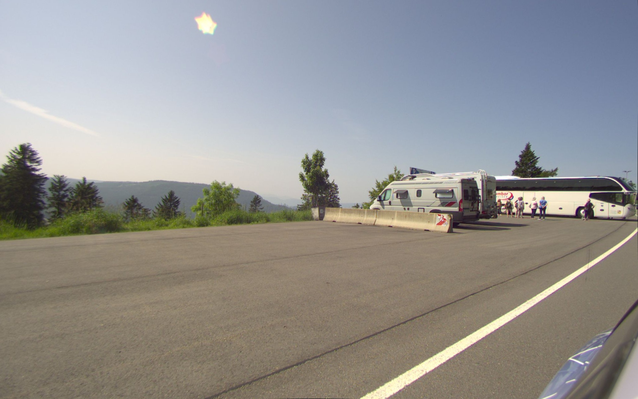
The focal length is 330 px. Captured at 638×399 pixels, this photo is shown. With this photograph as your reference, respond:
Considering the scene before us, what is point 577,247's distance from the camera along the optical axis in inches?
404

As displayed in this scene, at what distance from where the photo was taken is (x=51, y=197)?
7140 centimetres

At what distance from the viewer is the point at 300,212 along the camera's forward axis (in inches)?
840

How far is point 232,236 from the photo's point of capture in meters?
11.5

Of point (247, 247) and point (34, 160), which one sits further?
point (34, 160)

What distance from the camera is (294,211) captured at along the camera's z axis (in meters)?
21.4

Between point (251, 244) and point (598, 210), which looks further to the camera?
point (598, 210)

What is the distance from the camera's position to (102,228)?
46.3 ft

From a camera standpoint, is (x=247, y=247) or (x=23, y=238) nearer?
(x=247, y=247)

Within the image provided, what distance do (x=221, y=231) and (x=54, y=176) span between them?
7801 cm

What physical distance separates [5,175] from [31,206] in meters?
8.40

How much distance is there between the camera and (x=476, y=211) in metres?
17.2

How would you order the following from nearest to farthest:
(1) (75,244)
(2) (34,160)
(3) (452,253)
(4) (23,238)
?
(3) (452,253) < (1) (75,244) < (4) (23,238) < (2) (34,160)

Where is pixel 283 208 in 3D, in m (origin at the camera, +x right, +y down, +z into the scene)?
(-1.95, 0.80, 20.57)

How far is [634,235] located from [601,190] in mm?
15503

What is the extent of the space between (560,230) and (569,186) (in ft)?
51.0

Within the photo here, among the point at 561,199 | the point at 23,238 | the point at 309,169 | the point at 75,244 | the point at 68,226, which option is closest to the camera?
the point at 75,244

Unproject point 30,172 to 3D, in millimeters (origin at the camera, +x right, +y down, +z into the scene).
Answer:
(-64578, -5081, 74880)

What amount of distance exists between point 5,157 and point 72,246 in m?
78.9

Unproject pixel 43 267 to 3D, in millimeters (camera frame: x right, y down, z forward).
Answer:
(-5408, 1382, 6581)

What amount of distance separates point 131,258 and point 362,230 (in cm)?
927

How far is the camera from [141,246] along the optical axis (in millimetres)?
9238

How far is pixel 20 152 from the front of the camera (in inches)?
2577
